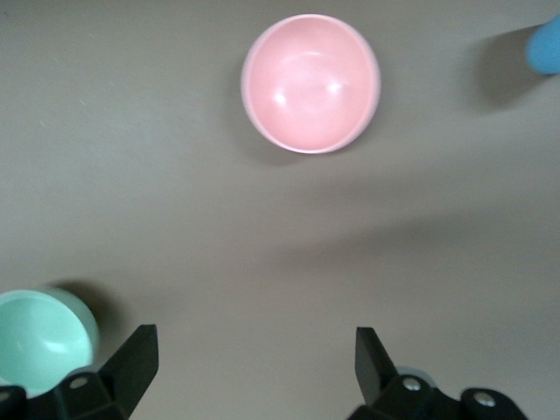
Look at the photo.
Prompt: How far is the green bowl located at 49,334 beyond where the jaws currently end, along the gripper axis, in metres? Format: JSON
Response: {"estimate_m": 0.27}

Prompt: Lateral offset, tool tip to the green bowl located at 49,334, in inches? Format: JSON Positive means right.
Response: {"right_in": -12}

